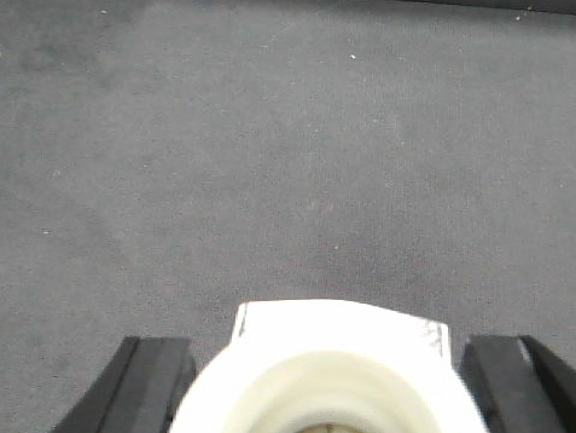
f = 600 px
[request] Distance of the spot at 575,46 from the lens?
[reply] 73.0 cm
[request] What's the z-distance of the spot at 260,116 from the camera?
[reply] 67.2 cm
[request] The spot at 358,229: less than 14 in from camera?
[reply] no
